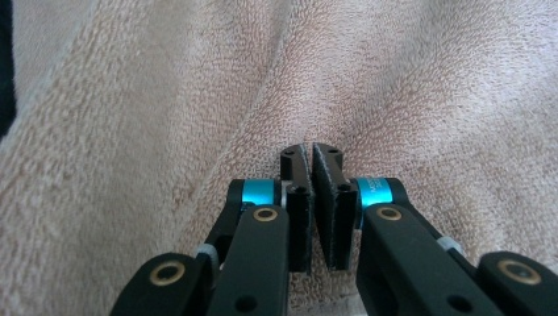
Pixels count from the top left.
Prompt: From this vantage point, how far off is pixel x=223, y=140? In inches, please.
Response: About 5.7 in

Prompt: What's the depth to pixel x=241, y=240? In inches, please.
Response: About 2.4 in

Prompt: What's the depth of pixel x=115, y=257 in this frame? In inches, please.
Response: About 4.2 in

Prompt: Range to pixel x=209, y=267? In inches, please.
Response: About 2.5 in

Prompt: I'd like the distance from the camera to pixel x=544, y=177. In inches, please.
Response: About 5.1 in

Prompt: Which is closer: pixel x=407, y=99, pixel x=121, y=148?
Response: Pixel x=121, y=148

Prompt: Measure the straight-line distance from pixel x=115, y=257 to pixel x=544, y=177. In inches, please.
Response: About 7.3 in

